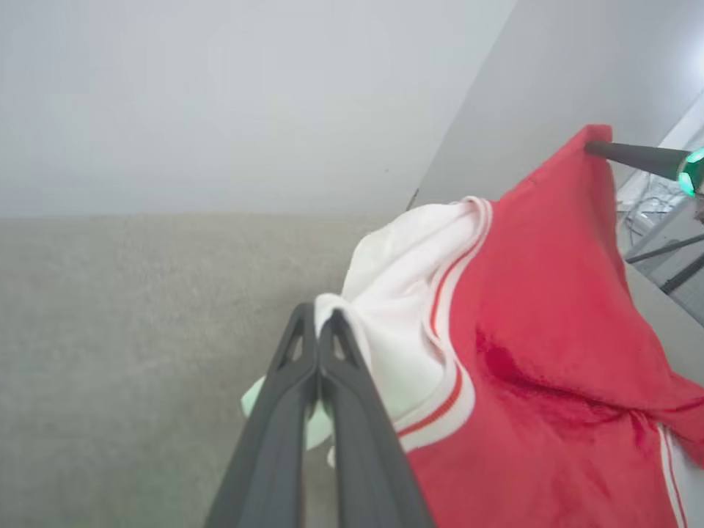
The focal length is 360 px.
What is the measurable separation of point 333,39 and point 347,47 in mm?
23

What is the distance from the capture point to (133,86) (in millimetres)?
401

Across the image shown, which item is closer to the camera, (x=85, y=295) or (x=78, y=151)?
(x=85, y=295)

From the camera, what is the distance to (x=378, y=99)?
21.22 inches

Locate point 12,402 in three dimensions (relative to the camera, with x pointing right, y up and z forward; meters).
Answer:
(-0.192, -0.079, 0.185)

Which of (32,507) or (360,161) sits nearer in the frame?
(32,507)

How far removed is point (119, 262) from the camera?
0.949 feet

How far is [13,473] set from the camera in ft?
0.534

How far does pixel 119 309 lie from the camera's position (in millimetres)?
252

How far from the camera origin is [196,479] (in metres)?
0.187

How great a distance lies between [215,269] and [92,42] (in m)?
0.301

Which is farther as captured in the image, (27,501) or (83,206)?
(83,206)

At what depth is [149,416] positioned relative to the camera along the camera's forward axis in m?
0.203

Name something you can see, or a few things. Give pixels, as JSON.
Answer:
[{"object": "garment", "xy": [551, 331]}]

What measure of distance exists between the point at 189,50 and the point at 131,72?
73 mm

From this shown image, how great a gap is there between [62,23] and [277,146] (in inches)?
11.12

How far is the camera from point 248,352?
0.255 metres

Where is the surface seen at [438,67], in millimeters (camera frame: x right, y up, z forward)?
(132, 299, 542)
